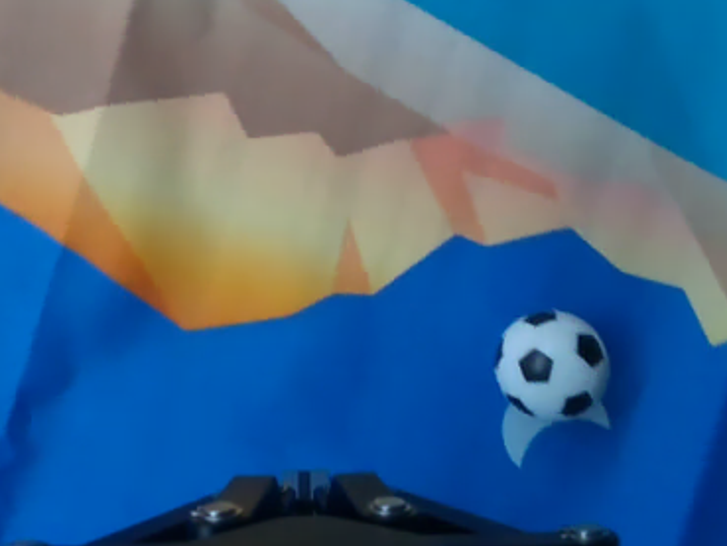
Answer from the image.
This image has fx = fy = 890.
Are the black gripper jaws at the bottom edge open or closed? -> Closed
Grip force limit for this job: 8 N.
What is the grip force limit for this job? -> 8 N
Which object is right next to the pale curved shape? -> A black and white soccer ball is right next to the pale curved shape.
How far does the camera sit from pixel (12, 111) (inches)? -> 11.7 inches
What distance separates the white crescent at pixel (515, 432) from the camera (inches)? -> 12.4 inches
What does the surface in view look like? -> It is a mostly blue surface with a large angular pattern in orange, cream, grey and brown.
